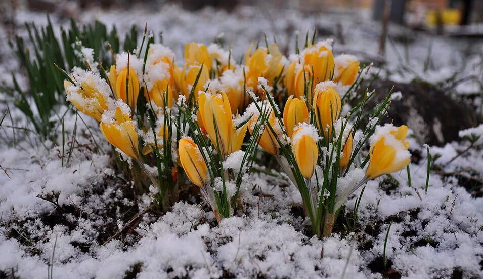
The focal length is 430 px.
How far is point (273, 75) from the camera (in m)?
0.359
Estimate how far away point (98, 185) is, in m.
0.366
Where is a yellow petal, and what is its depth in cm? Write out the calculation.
Pixel: (192, 162)
Opposite edges: (182, 138), (203, 187)
Size in pixels = sqrt((203 - 182)**2 + (187 - 138)**2) = 53 px
Actual size ~ 3.4 cm
Distance = focal length * actual size / size in pixels = 430 * 3.4 / 53 = 27.6 cm
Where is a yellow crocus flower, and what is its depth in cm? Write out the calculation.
Pixel: (221, 122)
Opposite edges: (206, 93), (233, 151)
Size in pixels = sqrt((233 - 206)**2 + (151 - 93)**2) = 64 px
Actual size ~ 4.2 cm
Distance = focal length * actual size / size in pixels = 430 * 4.2 / 64 = 28.2 cm
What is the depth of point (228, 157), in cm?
28.8
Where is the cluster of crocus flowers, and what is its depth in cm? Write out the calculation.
Pixel: (223, 128)
Opposite edges: (67, 88), (408, 151)
Size in pixels = sqrt((408 - 67)**2 + (151 - 88)**2) = 347 px
Actual size ~ 24.0 cm
Distance = focal length * actual size / size in pixels = 430 * 24.0 / 347 = 29.7 cm
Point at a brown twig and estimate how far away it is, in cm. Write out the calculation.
Pixel: (129, 223)
Opposite edges: (102, 244), (153, 204)
Size in pixels = sqrt((153 - 102)**2 + (244 - 204)**2) = 65 px
Actual size ~ 4.9 cm
Distance = focal length * actual size / size in pixels = 430 * 4.9 / 65 = 32.4 cm
